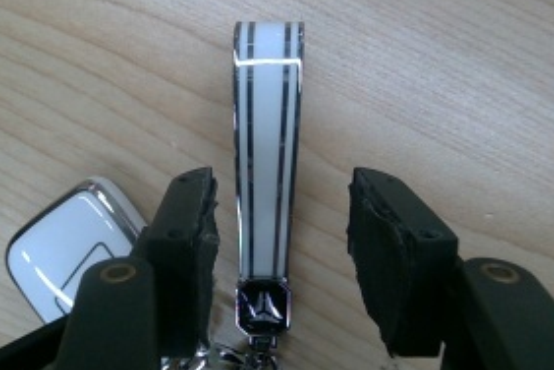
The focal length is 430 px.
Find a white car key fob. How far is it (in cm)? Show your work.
Pixel: (63, 246)
Edges: (21, 293), (121, 193)
Apparent size = sqrt((121 - 21)^2 + (293 - 193)^2) = 141 px
True size ≈ 4.1 cm
Depth = focal length * true size / apparent size = 430 * 4.1 / 141 = 12.5 cm
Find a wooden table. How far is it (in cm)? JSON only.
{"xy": [521, 61], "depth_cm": 12.0}
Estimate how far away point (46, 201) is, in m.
0.14
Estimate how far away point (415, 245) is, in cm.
7.0
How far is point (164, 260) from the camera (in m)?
0.07
